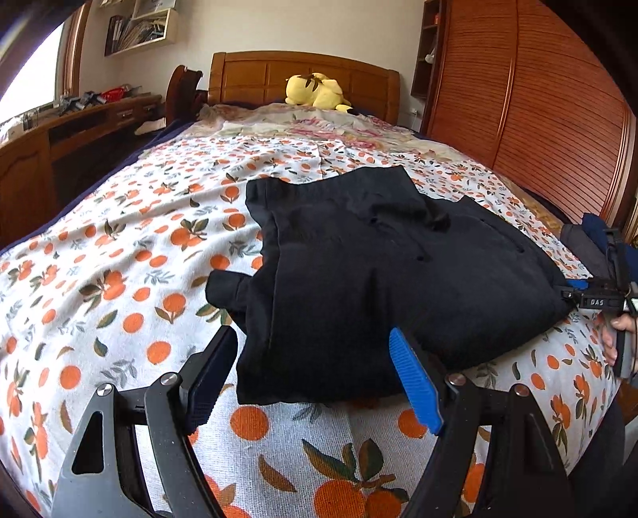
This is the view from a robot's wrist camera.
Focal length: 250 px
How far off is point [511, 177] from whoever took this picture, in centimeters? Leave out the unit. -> 77.7
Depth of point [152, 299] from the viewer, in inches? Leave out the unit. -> 6.8
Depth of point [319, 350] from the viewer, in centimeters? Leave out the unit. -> 11.4
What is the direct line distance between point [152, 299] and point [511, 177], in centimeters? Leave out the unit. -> 127.6
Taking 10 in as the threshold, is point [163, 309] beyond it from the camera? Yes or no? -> No.
